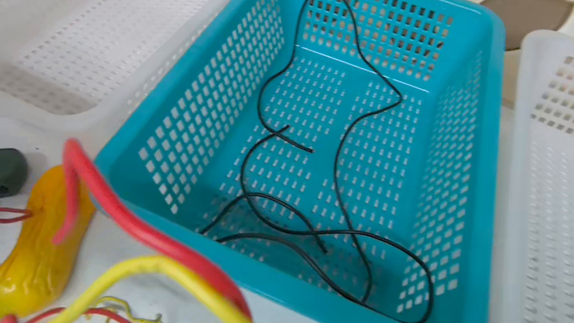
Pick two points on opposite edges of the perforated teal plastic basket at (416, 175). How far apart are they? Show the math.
Real size ≈ 25.9 cm
Edges: (164, 79), (494, 199)
Size in the image = √((494 − 164)² + (199 − 79)²) = 351 px
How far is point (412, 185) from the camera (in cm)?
39.3
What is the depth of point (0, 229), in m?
0.330
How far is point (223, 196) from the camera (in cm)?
36.8
